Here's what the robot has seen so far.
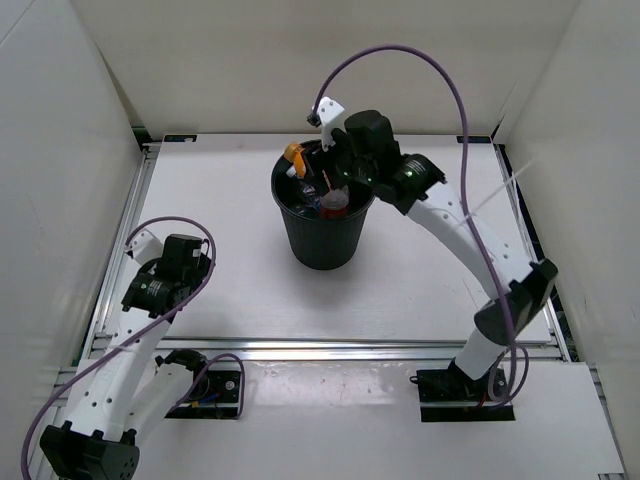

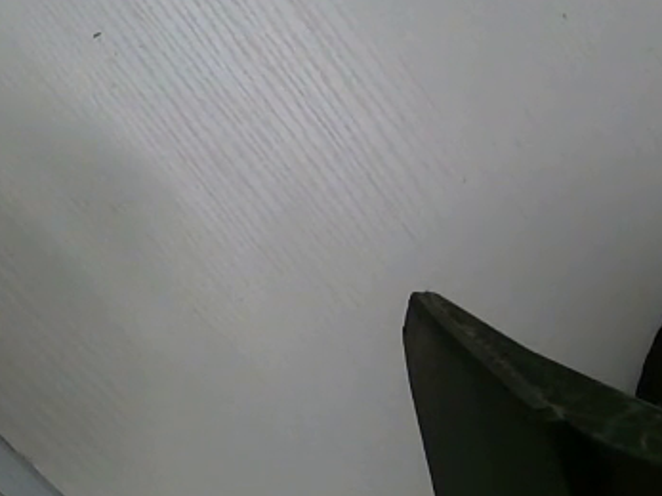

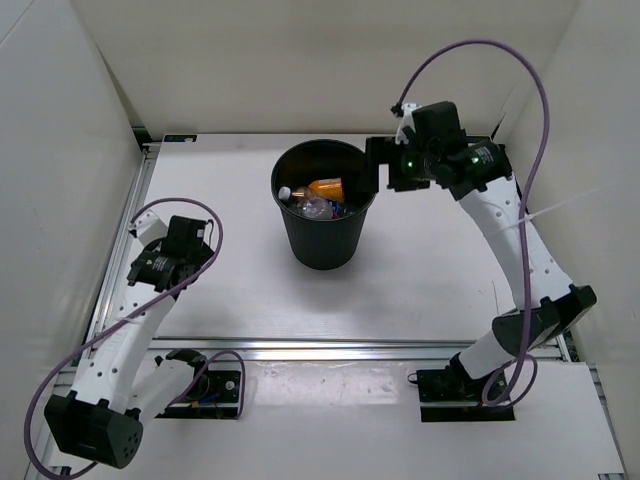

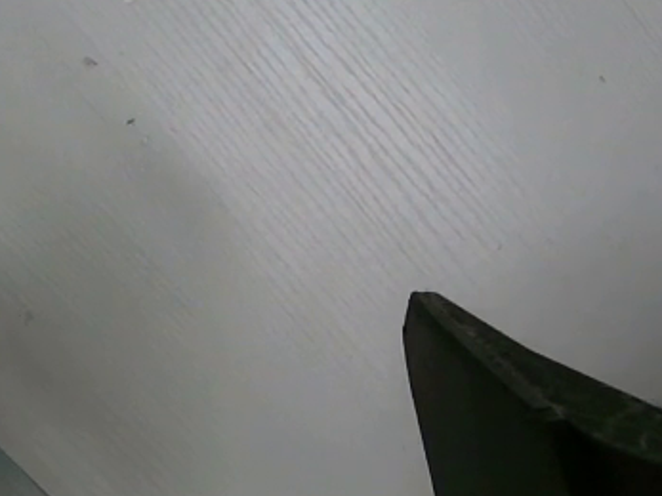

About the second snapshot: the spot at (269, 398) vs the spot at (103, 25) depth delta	4.9 centimetres
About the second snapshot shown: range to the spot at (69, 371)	28.0 centimetres
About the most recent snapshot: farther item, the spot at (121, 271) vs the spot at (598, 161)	The spot at (598, 161)
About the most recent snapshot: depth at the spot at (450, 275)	33.1 centimetres
